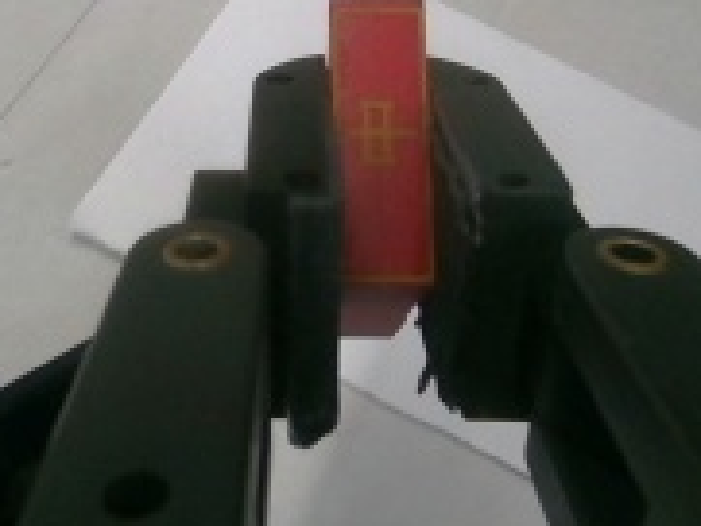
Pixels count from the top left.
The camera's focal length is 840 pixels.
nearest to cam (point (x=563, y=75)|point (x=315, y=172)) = point (x=315, y=172)
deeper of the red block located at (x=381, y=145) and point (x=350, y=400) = point (x=350, y=400)
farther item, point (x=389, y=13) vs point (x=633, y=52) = point (x=633, y=52)
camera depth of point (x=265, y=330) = 0.07 meters
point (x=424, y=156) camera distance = 0.10 meters
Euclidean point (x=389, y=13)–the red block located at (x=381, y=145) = 0.02 meters
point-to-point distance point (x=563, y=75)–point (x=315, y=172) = 0.15 meters
